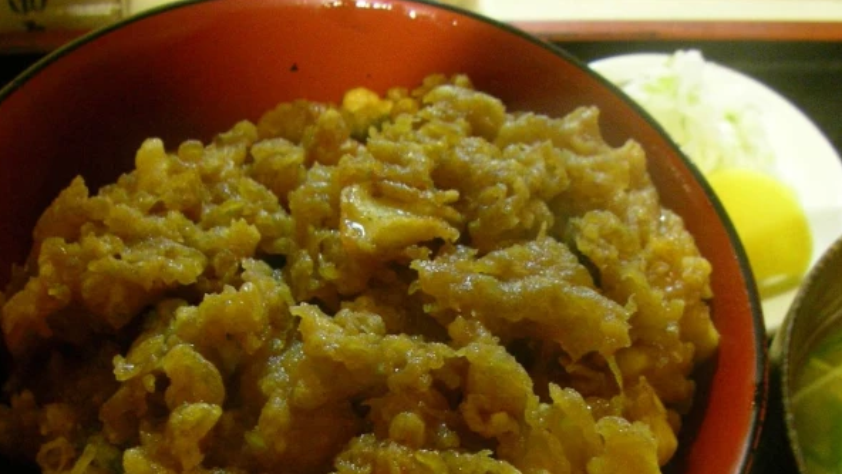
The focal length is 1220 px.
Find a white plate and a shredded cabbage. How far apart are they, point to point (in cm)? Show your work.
White plate: at (787, 150), depth ≈ 29.4 cm
Shredded cabbage: at (700, 114), depth ≈ 28.9 cm
Difference across the image ≈ 2.3 cm
Depth difference = 29.4 - 28.9 = 0.5 cm
Distance = √(difference across the image² + depth difference²) = √(2.3² + 0.5²) = 2.4 cm
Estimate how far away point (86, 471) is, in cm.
18.5
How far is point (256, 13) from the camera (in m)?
0.226
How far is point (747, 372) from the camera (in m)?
0.202
